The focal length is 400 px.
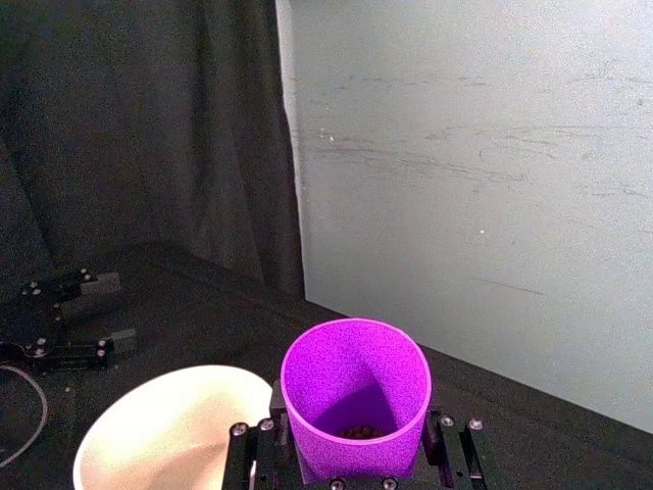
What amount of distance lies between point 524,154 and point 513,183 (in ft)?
0.153

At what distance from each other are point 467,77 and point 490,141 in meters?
0.105

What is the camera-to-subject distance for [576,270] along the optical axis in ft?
1.992

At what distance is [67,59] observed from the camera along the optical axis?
674 mm

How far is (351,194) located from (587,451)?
59.9cm

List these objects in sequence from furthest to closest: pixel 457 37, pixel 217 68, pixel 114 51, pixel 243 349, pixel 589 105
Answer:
pixel 217 68 → pixel 114 51 → pixel 457 37 → pixel 589 105 → pixel 243 349

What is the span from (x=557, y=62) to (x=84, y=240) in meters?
0.851

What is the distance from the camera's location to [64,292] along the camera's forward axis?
37.4 centimetres

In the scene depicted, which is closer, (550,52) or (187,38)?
(550,52)

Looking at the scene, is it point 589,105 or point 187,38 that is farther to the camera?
point 187,38

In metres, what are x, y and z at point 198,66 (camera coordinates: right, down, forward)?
(-0.246, -0.346, 0.772)

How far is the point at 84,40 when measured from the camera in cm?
67.9

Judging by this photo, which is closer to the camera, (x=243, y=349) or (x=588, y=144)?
(x=243, y=349)

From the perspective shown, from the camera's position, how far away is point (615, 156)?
0.533 meters

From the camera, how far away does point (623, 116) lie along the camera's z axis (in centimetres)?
51.5

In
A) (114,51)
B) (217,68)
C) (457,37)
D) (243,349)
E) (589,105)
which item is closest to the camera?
(243,349)

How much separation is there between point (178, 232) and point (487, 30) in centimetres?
69.1

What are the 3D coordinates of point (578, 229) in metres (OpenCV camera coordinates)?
(0.373, -0.024, 0.590)

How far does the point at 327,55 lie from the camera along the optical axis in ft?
2.521

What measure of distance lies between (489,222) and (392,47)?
33.9 centimetres

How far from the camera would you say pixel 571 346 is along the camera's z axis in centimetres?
65.1

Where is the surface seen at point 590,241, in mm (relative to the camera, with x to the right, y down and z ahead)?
(388, -6, 584)

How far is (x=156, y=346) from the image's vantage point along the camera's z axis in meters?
0.499
